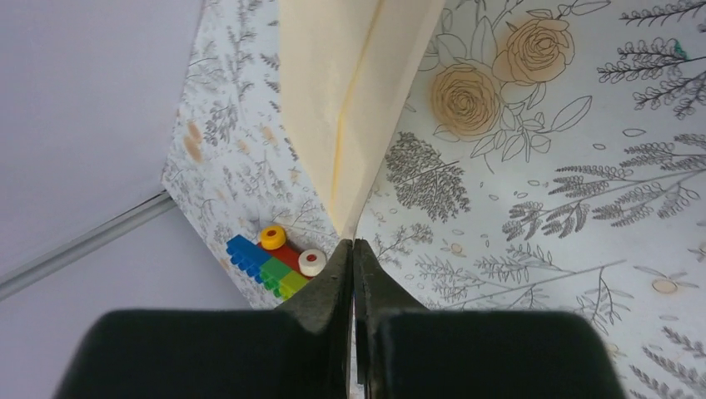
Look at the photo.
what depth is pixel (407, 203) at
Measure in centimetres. approx. 25 cm
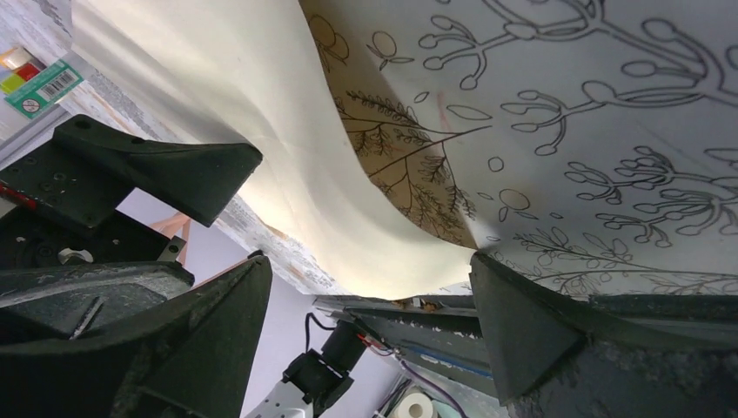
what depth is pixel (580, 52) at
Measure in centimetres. approx. 6 cm
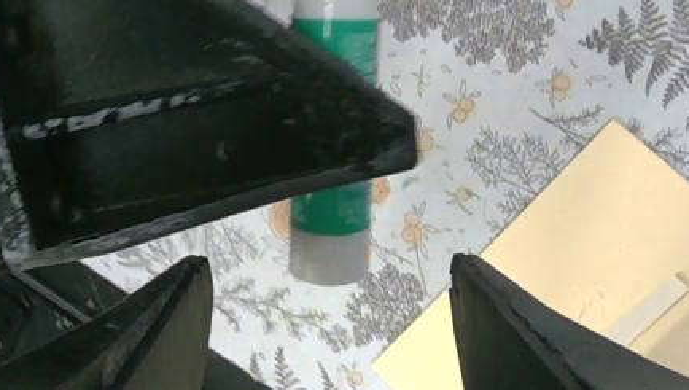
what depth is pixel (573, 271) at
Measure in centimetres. approx. 43 cm
